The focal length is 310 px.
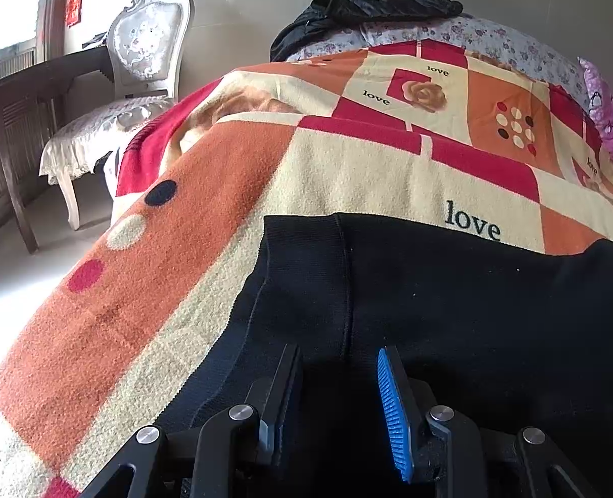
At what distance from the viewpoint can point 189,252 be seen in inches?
8.32

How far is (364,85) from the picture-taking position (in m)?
0.603

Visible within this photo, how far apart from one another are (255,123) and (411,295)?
0.256 m

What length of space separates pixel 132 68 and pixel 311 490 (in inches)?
61.76

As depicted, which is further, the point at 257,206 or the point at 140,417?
the point at 257,206

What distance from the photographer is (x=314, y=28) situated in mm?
805

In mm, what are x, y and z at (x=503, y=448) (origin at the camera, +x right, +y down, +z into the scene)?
(50, 50, 55)

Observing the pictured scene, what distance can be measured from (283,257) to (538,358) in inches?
6.21

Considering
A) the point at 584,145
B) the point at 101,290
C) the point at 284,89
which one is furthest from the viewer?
the point at 584,145

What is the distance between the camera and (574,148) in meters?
0.588

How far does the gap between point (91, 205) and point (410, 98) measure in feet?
4.717

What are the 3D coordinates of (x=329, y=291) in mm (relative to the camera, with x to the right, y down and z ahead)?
(12, 22, 161)

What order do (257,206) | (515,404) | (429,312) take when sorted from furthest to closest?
(257,206), (429,312), (515,404)

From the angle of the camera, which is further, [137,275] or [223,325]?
[137,275]

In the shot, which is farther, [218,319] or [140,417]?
[218,319]

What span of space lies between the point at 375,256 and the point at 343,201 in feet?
0.299

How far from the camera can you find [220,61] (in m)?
1.171

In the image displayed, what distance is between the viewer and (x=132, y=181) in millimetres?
446

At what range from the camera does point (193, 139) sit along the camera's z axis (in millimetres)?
450

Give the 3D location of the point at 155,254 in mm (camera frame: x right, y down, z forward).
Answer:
(-110, 1, 209)

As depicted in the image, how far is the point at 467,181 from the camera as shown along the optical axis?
27.1cm

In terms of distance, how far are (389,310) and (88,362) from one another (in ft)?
0.569

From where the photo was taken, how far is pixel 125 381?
13.1 cm
